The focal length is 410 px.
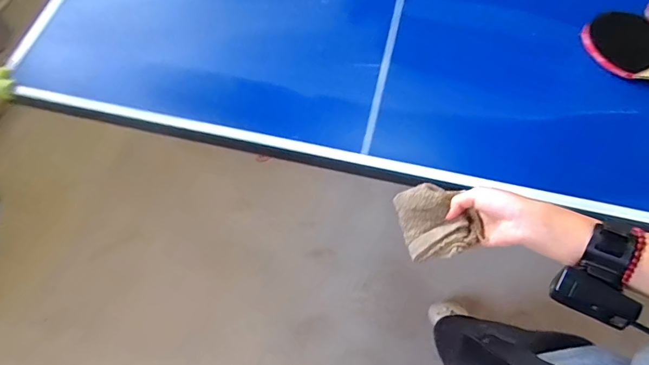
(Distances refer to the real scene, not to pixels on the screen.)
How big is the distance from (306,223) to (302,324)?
35.9 cm

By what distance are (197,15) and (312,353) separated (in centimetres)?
102.3

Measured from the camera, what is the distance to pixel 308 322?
134.4cm

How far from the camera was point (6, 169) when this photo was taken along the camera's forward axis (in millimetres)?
1534

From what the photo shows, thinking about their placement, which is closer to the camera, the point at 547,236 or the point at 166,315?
the point at 547,236

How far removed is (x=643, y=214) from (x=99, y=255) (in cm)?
163.8

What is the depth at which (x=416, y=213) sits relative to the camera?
1.699 feet

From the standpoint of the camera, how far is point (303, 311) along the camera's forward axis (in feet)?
4.451

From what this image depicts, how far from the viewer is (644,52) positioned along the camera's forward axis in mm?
1019

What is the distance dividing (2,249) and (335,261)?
120.1cm

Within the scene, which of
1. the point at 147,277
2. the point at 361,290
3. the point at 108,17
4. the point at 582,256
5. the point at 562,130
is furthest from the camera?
the point at 147,277

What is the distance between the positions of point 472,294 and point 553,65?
2.706ft

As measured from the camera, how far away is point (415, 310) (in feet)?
4.458

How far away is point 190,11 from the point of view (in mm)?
894

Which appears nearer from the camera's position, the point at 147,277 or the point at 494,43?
the point at 494,43

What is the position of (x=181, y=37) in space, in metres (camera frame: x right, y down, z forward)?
(-0.301, -0.305, 0.860)

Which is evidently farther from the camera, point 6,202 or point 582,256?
point 6,202

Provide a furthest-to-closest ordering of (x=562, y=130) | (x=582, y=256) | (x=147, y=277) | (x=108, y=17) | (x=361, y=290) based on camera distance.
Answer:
1. (x=147, y=277)
2. (x=361, y=290)
3. (x=108, y=17)
4. (x=562, y=130)
5. (x=582, y=256)

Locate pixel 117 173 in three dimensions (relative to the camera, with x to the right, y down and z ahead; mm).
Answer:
(-809, -37, 1606)

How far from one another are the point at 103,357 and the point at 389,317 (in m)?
0.976

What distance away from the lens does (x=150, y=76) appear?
0.824 meters

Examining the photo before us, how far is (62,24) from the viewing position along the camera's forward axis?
0.880 m

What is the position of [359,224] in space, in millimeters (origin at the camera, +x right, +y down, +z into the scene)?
(127, 152, 1485)
